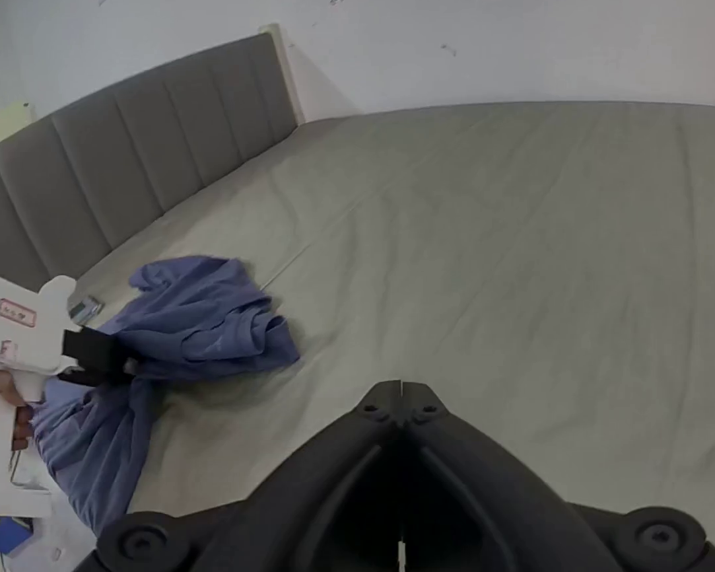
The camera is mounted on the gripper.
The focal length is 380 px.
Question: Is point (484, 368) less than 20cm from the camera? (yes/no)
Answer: no

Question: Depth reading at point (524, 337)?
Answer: roughly 32.0cm

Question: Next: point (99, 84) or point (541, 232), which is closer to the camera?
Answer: point (541, 232)

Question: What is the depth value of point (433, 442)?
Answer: roughly 8.1cm

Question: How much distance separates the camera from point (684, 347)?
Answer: roughly 24.6cm

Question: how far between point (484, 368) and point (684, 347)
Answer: roughly 18.7cm

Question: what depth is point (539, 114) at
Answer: roughly 76.4cm

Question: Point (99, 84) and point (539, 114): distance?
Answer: roughly 246.9cm

